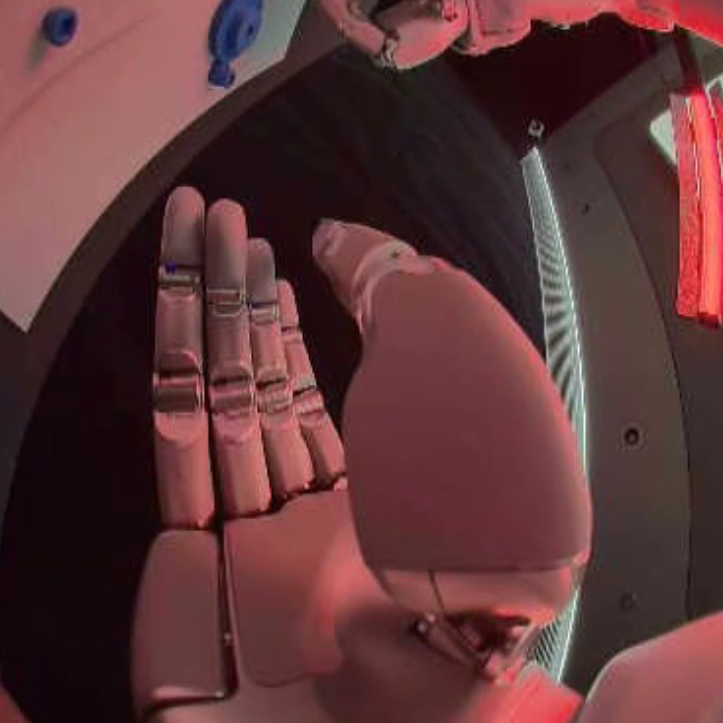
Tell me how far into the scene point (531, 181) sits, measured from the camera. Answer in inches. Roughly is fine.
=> 82 inches.
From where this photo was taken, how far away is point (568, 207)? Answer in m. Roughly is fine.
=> It's roughly 1.65 metres from the lens.
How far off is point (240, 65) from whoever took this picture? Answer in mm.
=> Around 196 millimetres.
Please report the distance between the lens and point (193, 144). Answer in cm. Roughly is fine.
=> 23 centimetres, roughly.
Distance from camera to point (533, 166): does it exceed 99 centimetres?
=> yes
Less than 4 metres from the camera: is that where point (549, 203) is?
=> yes
